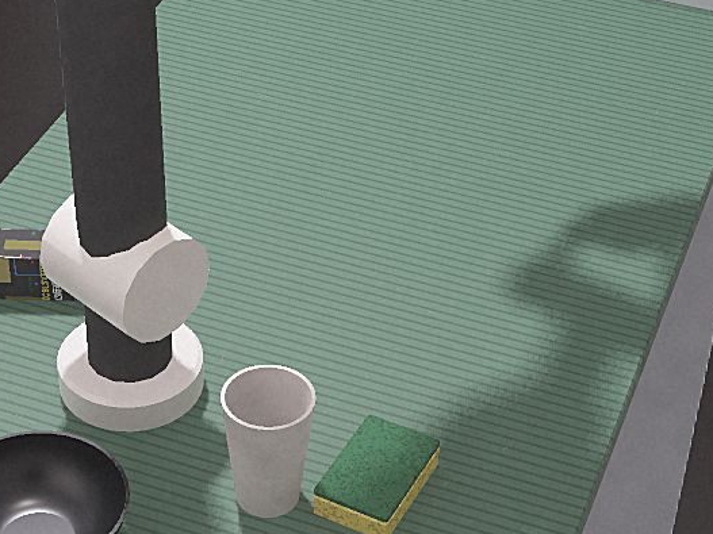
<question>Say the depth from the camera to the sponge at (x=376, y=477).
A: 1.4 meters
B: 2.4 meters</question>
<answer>A</answer>
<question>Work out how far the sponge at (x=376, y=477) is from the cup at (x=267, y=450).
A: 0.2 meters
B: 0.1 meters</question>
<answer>B</answer>
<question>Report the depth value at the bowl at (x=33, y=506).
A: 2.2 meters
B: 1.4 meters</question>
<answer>B</answer>
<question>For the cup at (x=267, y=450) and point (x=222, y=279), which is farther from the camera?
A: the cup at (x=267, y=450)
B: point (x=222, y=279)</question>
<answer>B</answer>
